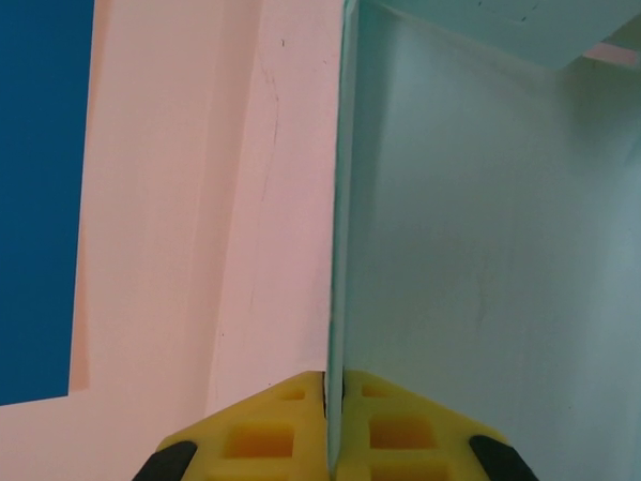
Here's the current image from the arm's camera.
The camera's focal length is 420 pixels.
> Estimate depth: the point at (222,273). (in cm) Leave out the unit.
42.3
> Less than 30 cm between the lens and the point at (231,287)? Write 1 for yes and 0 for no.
0
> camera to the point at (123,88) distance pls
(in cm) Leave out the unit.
34.9
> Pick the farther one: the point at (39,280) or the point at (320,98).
point at (39,280)
